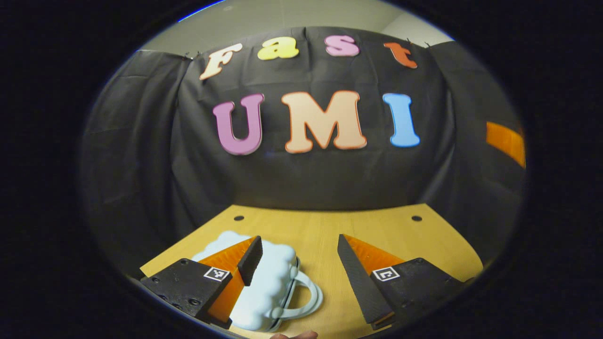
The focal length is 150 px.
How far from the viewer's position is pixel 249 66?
55.9 cm

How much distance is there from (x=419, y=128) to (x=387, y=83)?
0.297 metres

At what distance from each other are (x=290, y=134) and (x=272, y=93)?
9.34 inches

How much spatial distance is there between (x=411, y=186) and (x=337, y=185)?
15.60 inches

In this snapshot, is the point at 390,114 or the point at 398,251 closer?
the point at 398,251

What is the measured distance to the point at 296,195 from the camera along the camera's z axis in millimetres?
732

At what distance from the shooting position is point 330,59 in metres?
0.513

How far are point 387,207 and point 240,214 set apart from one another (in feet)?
2.482

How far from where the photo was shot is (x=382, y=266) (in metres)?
0.077

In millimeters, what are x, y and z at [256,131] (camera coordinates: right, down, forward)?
(-205, -211, 646)

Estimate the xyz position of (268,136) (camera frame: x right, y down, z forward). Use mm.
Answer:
(-149, -182, 651)

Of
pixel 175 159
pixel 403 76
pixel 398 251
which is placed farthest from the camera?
pixel 175 159

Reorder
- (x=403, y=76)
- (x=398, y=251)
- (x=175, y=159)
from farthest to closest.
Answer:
(x=175, y=159) > (x=403, y=76) > (x=398, y=251)

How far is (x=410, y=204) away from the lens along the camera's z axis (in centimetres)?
64.1

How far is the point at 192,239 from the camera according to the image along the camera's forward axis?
0.452 metres

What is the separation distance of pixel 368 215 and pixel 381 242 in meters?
0.200

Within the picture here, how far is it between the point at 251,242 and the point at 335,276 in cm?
34.7

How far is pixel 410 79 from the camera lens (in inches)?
19.19

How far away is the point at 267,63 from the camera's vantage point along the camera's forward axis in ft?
1.801

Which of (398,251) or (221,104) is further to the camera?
(221,104)

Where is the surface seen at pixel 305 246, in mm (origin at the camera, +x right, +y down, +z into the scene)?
(13, 296, 464)

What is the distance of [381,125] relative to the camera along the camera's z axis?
22.43 inches
